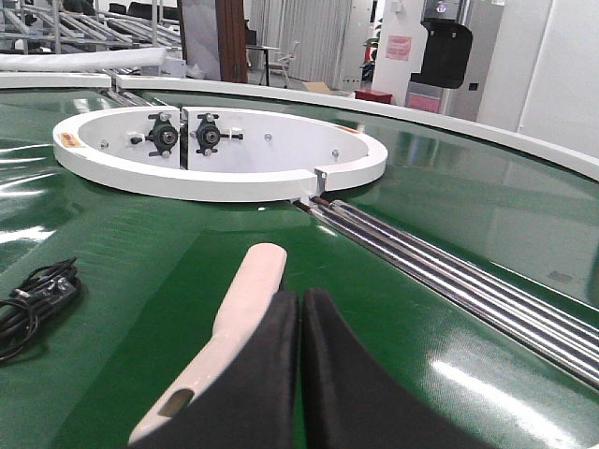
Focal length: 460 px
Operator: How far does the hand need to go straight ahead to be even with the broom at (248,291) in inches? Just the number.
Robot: 8
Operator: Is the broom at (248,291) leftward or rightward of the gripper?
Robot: left
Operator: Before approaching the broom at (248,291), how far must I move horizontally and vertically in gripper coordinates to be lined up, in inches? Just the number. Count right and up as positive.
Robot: [-1, -5]
